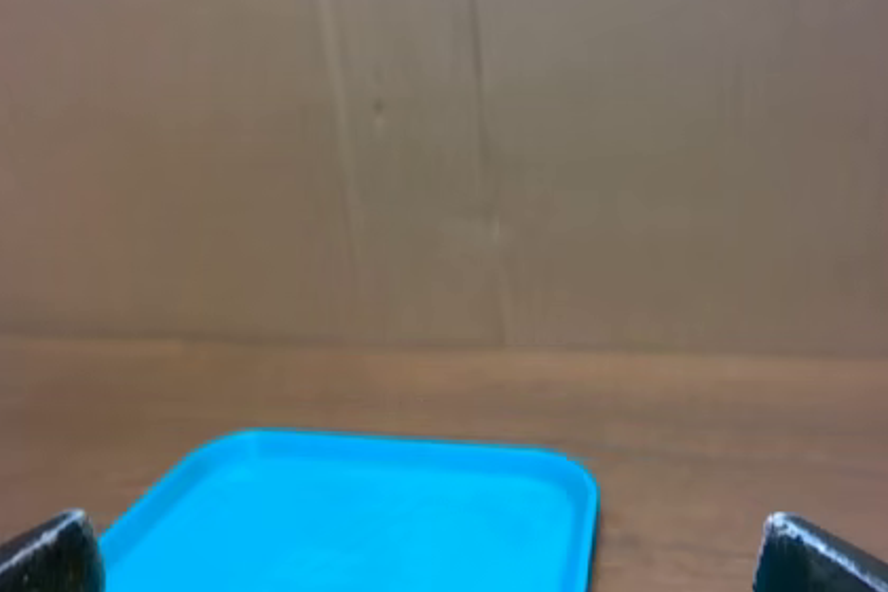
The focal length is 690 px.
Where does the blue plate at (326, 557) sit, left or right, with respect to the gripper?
left
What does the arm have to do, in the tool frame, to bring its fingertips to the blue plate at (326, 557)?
left: 6.1 cm; down: 24.0 cm; forward: 23.6 cm
